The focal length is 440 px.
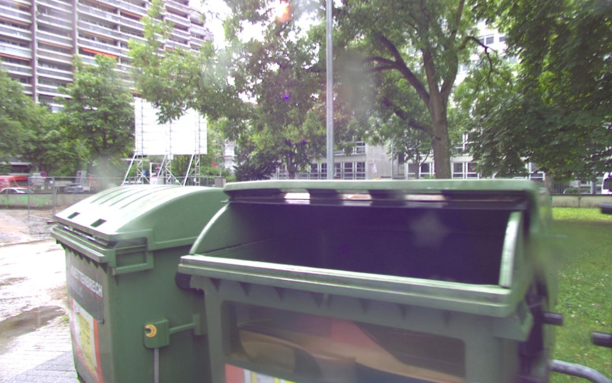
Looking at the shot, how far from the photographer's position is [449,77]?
12313mm

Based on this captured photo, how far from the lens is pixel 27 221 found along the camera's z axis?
756 inches

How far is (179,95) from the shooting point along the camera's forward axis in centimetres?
926

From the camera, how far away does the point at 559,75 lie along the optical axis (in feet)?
48.4

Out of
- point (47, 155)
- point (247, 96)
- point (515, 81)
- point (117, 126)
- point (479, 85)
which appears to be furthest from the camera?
point (47, 155)

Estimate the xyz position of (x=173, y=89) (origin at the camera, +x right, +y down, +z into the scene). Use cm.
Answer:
(-278, -207, 925)

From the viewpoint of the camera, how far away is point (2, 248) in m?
10.6

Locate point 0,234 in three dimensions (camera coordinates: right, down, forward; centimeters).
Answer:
(-966, 132, 1416)

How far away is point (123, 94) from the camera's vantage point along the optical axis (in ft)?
110

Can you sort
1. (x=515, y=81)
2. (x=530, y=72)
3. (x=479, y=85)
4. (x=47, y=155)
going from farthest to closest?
(x=47, y=155), (x=479, y=85), (x=515, y=81), (x=530, y=72)

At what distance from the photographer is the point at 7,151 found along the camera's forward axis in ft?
117

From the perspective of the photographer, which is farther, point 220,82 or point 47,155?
point 47,155

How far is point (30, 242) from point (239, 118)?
21.8 feet

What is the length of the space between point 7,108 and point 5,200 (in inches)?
479

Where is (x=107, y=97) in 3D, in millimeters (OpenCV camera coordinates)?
(-15523, -7135, 34687)

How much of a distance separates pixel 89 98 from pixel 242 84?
2757cm

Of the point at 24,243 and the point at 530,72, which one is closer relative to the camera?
the point at 24,243

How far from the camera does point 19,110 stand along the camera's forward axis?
128 ft

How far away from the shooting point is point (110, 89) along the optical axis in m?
33.7

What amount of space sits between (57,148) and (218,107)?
50063 mm

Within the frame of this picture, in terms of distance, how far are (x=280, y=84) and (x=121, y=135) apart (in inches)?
1067

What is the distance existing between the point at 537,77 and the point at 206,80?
37.9 feet

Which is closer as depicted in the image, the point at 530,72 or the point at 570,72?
the point at 570,72
